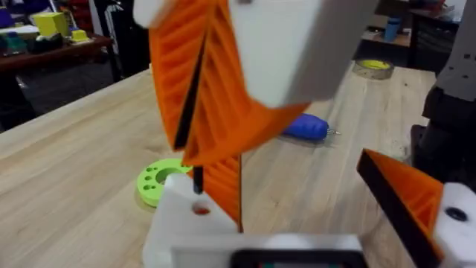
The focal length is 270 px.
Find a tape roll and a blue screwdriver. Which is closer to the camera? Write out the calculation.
Tape roll: at (372, 67), depth ≈ 76.0 cm
Blue screwdriver: at (305, 128), depth ≈ 48.0 cm
Comparison: 48.0 < 76.0
Closer: blue screwdriver
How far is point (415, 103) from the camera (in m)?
0.630
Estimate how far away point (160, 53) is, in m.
0.140
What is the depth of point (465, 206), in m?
0.141
